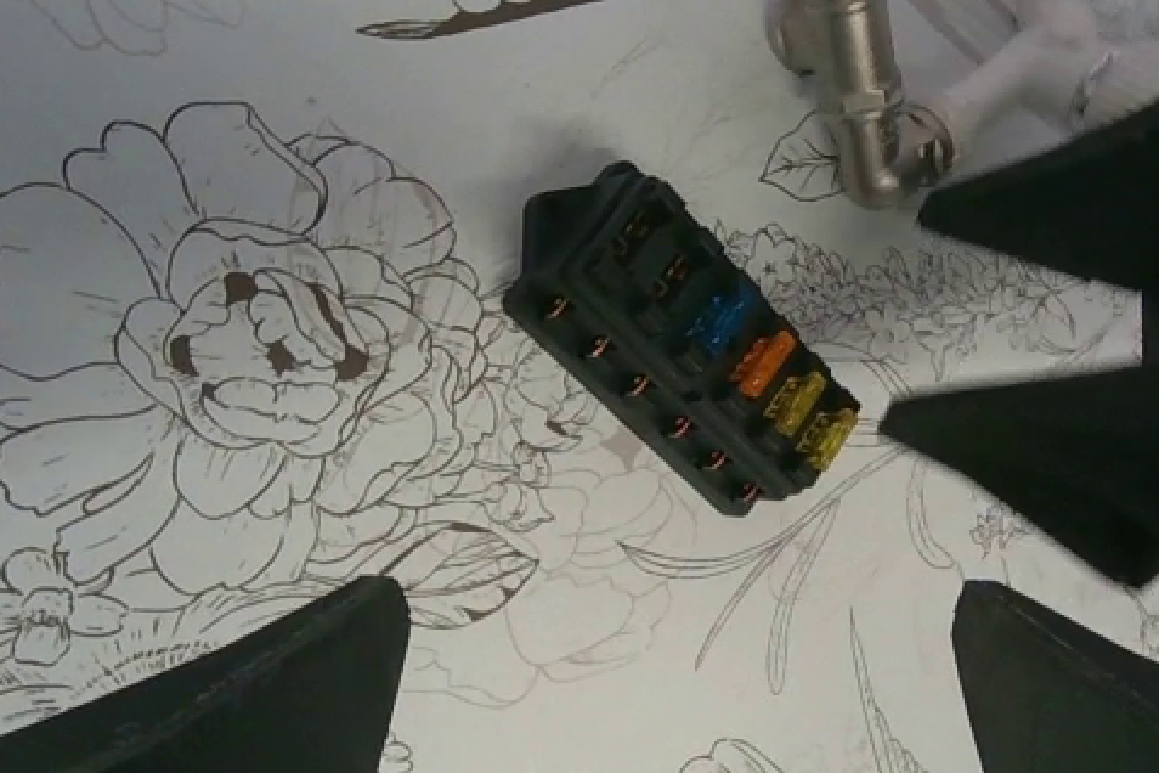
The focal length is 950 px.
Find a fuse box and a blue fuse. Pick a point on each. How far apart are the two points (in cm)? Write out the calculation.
Fuse box: at (628, 290), depth: about 23.1 cm
Blue fuse: at (725, 314), depth: about 23.9 cm
Gap in the image plane: about 2.4 cm
Depth gap = 23.9 - 23.1 = 0.8 cm
Straight-line distance = sqrt(gap in the image plane^2 + depth gap^2) = sqrt(2.4^2 + 0.8^2) = 2.5 cm
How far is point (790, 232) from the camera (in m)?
0.292
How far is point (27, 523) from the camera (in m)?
0.189
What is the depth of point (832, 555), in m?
0.312
